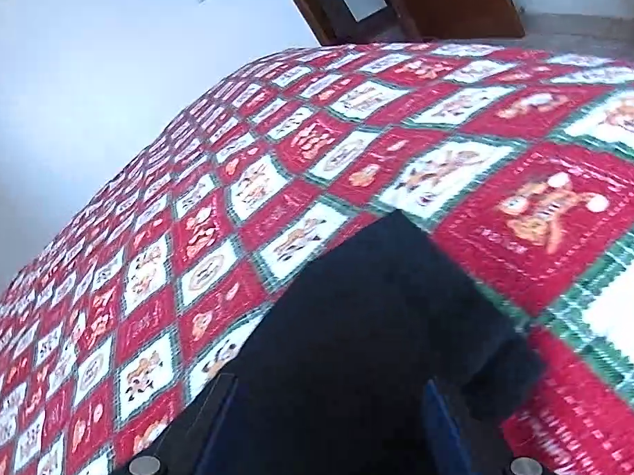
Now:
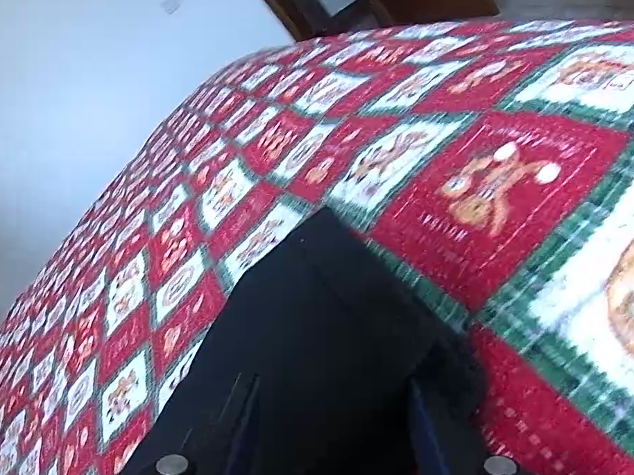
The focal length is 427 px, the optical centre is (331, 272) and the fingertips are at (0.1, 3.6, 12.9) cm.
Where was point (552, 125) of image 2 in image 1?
[601, 161]
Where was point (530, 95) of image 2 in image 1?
[580, 131]
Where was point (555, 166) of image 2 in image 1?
[604, 198]
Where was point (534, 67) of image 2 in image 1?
[581, 104]
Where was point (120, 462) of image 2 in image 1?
[141, 441]
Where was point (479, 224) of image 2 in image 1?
[537, 241]
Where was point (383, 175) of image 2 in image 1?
[437, 187]
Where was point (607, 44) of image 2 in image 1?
out of view
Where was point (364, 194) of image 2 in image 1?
[418, 203]
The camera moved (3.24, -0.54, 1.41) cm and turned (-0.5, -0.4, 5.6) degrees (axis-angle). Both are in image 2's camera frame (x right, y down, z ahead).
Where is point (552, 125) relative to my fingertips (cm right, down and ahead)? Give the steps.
Same point in image 1: (601, 161)
Lens distortion: too large to triangulate
Depth by eye ≈ 16.3 cm
Right of the camera ≈ 9.8 cm
Down from the camera ≈ -6.5 cm
Offset = (right, down, depth) - fingertips = (9.8, -6.5, 16.3) - (0.1, 3.6, 12.9) = (9.7, -10.1, 3.4) cm
If I closed now, would that point be between the fingertips? no
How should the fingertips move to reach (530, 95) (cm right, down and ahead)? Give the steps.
Same point in image 1: (580, 131)
Lens distortion: too large to triangulate
Depth by eye ≈ 19.3 cm
Right of the camera ≈ 10.5 cm
Down from the camera ≈ -9.3 cm
Offset = (right, down, depth) - fingertips = (10.5, -9.3, 19.3) - (0.1, 3.6, 12.9) = (10.4, -12.9, 6.4) cm
If I closed now, would that point be between the fingertips? no
